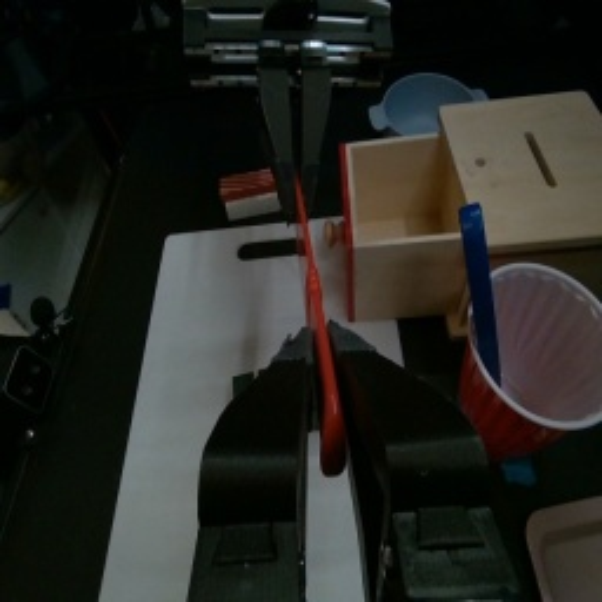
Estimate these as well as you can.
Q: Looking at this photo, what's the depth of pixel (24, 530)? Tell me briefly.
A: The camera is separated from pixel (24, 530) by 318 millimetres.
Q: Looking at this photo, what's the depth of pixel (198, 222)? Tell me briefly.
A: The camera is separated from pixel (198, 222) by 471 millimetres.
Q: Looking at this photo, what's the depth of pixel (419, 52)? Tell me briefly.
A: The camera is separated from pixel (419, 52) by 610 millimetres.
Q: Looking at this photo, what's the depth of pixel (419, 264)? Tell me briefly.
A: The camera is separated from pixel (419, 264) by 329 millimetres.
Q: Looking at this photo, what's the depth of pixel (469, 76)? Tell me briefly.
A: The camera is separated from pixel (469, 76) by 569 millimetres.
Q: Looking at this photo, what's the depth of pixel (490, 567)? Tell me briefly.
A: The camera is separated from pixel (490, 567) by 64 millimetres.
